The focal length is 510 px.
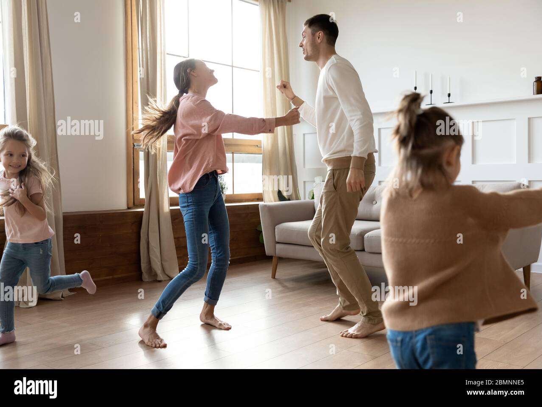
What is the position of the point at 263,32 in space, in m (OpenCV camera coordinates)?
(-0.08, -1.81, 5.34)

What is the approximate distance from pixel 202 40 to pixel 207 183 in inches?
117

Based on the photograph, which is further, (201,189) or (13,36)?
(13,36)

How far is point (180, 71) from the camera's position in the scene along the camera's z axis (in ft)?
8.27

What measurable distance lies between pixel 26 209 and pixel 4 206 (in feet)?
0.31

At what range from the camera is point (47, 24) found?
11.6 ft

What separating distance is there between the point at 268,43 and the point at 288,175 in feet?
4.64

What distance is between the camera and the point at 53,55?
148 inches

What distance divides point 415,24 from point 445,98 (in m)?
0.80

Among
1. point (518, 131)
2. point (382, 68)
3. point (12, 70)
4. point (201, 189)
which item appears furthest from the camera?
point (382, 68)

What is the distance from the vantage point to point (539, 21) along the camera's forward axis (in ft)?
13.6

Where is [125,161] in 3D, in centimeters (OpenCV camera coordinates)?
(-123, -35, 426)

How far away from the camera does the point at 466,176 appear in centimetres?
445

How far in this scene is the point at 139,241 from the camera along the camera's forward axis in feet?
13.4

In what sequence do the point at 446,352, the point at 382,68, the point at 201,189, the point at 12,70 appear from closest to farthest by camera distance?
the point at 446,352, the point at 201,189, the point at 12,70, the point at 382,68

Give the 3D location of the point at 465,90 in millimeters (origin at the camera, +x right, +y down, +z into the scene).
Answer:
(1744, -1009, 4542)

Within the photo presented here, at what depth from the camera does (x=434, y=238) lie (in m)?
1.05

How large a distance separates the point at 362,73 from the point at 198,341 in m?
3.68

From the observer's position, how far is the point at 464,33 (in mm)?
4526

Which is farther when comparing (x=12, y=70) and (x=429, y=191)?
(x=12, y=70)

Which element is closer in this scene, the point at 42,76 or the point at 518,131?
the point at 42,76

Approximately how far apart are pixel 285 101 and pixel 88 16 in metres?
2.24

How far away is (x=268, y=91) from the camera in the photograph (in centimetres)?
534
